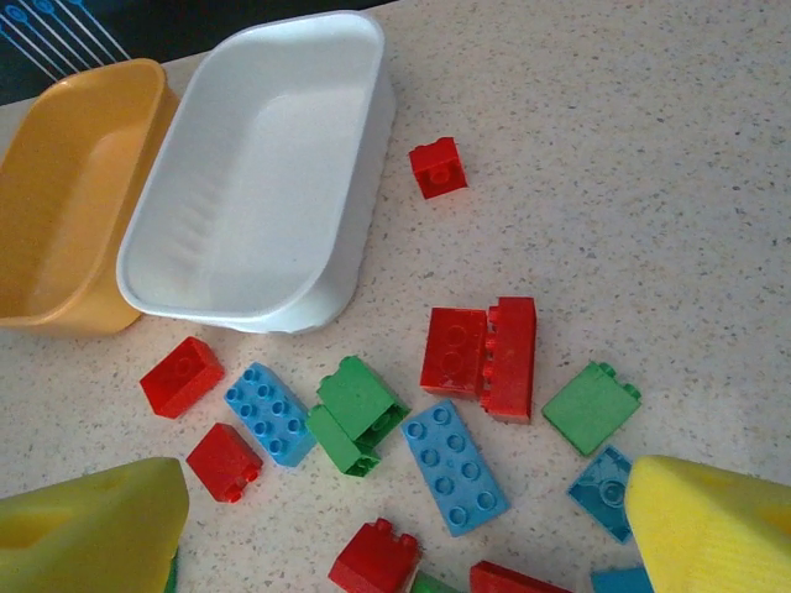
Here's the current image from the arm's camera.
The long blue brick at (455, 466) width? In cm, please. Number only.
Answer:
3.2
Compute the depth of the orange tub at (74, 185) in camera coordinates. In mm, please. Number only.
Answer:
466
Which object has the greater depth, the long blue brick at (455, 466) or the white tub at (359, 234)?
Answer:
white tub
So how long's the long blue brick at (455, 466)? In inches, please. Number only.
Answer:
2.5
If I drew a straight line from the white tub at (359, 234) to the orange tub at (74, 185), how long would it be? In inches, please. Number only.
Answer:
13.1
